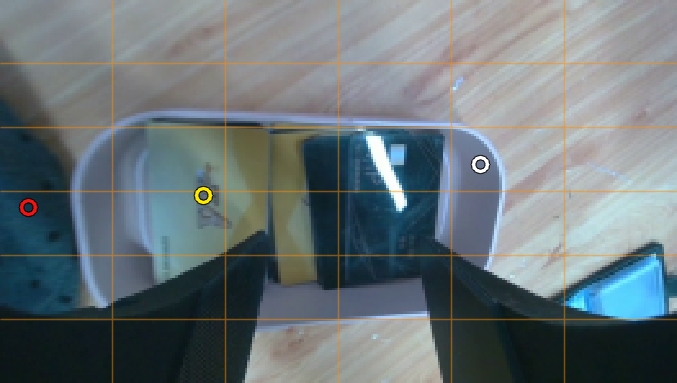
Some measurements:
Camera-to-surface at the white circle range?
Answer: 0.178 m
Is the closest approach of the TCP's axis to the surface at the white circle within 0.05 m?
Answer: nope
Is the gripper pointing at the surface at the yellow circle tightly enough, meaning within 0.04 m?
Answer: nope
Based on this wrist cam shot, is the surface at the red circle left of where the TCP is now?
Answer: yep
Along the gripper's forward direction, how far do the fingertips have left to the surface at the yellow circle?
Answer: 0.024 m
